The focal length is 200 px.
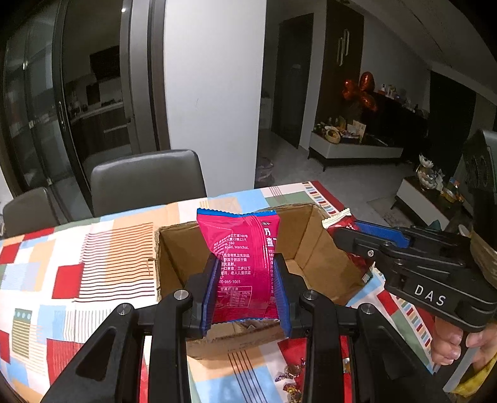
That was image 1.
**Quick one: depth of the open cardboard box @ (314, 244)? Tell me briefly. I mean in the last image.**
The open cardboard box @ (314, 244) sits about 29.9 cm away.

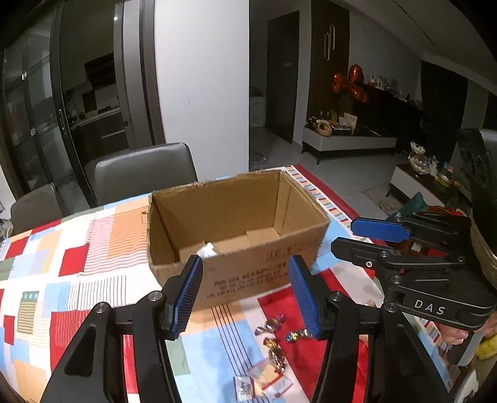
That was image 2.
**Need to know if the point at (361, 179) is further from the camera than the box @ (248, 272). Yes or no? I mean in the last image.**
yes

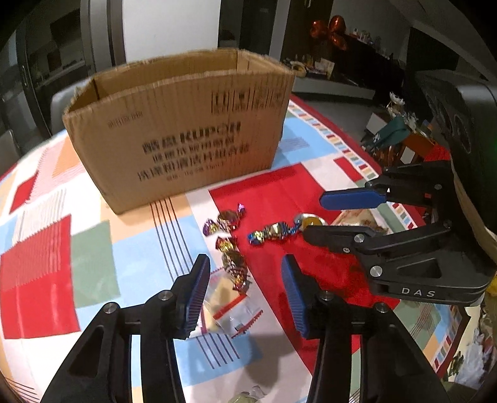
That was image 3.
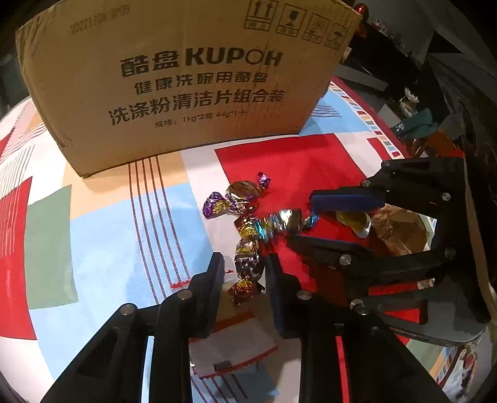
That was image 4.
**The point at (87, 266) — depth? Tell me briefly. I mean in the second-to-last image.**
16.5 cm.

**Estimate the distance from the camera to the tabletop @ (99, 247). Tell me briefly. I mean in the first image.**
Close to 35.7 cm.

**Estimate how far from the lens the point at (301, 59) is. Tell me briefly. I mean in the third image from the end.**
Approximately 197.4 cm.

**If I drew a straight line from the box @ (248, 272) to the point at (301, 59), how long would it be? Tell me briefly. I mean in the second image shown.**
roughly 269.6 cm

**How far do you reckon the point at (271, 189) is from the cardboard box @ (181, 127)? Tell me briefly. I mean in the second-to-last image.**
14.8 cm or so.

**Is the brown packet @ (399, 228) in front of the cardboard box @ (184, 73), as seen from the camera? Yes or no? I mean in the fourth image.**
no

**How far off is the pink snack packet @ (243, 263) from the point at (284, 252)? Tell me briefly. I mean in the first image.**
Looks like 25.2 cm.

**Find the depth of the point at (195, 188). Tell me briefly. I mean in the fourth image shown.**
Around 14.8 cm.

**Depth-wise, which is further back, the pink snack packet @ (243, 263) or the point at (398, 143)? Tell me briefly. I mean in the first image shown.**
It would be the point at (398, 143).

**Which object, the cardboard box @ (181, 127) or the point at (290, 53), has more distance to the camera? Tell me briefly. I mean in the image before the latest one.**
The point at (290, 53).

